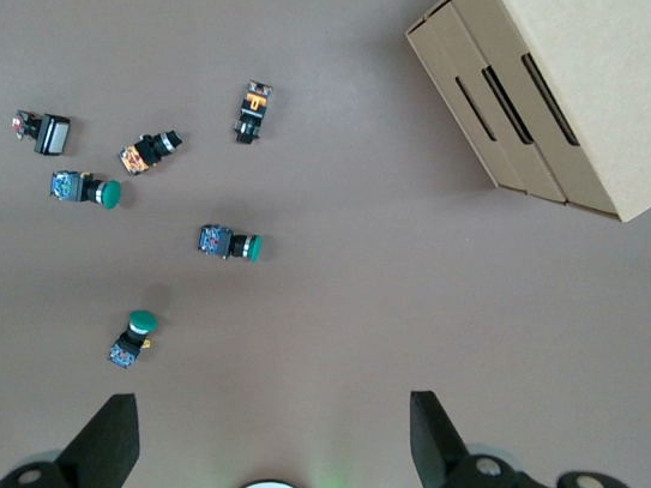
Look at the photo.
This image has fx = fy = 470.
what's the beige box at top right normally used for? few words storing small items
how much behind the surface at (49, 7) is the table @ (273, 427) 16.2 cm
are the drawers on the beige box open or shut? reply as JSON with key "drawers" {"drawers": "shut"}
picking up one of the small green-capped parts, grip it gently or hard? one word Gently
